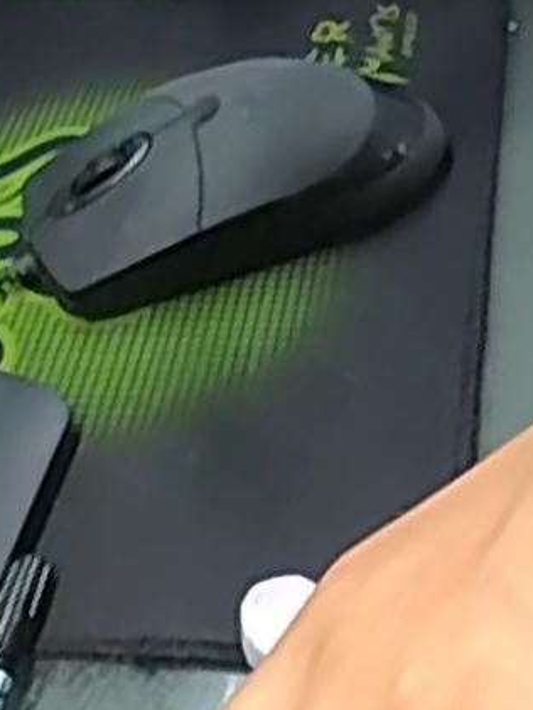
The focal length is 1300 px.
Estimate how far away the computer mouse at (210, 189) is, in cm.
34.2
